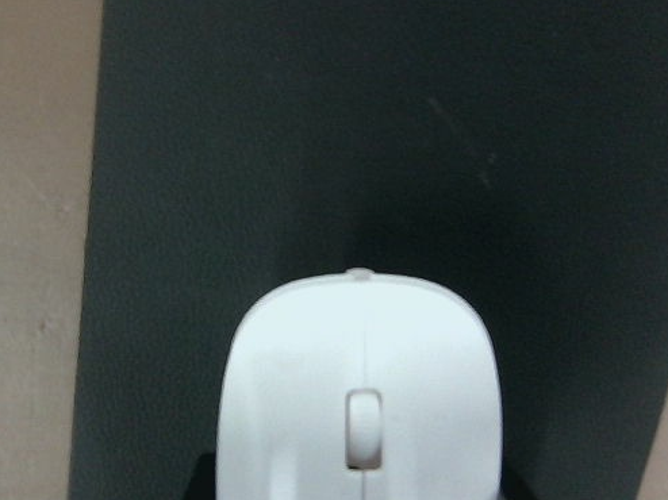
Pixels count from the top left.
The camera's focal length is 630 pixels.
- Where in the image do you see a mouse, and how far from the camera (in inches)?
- x=361, y=431, 4.8 inches
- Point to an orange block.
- I can't see the orange block here.
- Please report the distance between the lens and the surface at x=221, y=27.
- 6.0 inches
